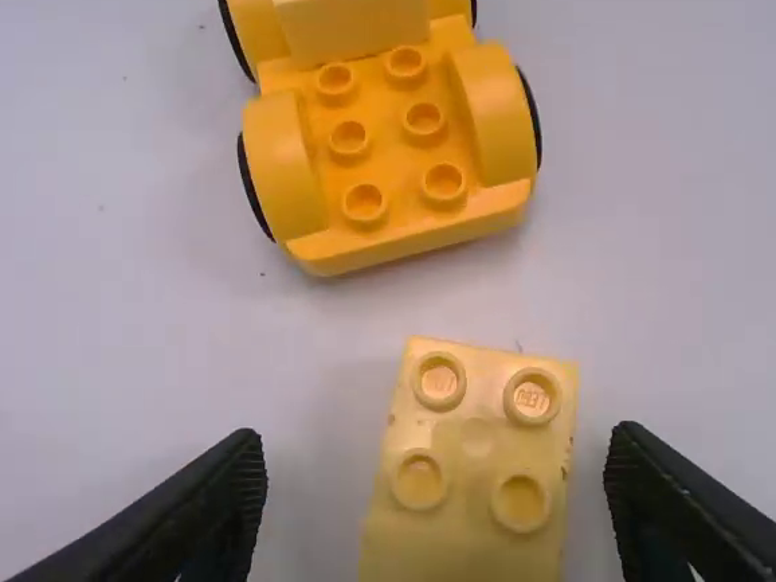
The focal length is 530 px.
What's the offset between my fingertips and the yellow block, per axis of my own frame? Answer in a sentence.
The TCP reaches the yellow block after a tool-frame translation of 0.7 cm to the right, 0.6 cm up and 0.3 cm back.
